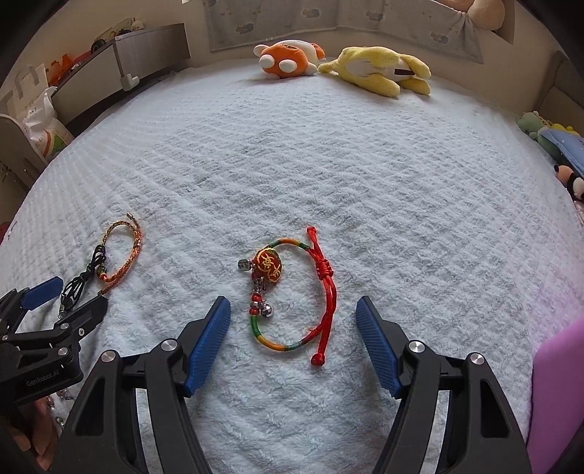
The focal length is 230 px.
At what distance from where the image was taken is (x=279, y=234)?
0.487 feet

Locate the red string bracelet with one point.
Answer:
(292, 292)

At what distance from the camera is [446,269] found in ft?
0.421

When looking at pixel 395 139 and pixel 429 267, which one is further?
pixel 395 139

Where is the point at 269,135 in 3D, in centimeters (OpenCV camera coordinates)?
(-2.6, -12.5, 22.3)

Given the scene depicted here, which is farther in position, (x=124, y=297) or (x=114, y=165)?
(x=114, y=165)

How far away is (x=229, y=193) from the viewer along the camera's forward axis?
0.569 feet

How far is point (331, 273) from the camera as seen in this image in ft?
0.398

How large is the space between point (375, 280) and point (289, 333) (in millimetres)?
58

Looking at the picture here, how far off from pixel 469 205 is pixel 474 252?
6.0 centimetres

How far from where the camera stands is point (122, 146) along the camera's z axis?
0.260 metres

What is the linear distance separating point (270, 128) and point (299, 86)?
19.5cm

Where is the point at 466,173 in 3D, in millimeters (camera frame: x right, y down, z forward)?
(203, -89, 194)

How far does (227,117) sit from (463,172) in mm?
314

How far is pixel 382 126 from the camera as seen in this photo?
9.49 inches

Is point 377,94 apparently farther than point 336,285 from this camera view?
Yes

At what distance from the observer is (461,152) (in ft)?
0.726

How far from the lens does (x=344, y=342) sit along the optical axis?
0.351 feet
